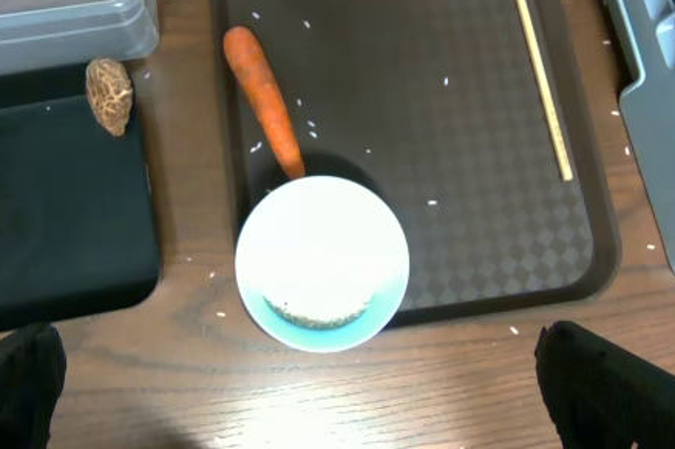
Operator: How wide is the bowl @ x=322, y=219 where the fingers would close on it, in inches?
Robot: I'd estimate 4.7 in.
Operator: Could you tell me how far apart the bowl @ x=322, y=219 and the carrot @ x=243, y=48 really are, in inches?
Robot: About 5.8 in.
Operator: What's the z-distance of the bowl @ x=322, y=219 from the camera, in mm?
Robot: I'd say 375 mm.
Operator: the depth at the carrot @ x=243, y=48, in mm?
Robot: Its depth is about 396 mm.
